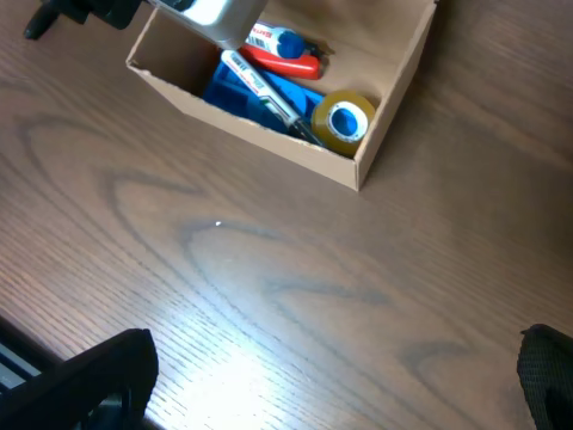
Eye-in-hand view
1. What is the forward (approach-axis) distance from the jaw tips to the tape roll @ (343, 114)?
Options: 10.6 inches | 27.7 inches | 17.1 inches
10.6 inches
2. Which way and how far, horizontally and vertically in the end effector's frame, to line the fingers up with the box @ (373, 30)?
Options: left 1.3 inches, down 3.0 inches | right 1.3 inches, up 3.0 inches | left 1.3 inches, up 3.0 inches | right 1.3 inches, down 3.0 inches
right 1.3 inches, up 3.0 inches
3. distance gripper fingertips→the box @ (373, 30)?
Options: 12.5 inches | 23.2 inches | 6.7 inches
12.5 inches
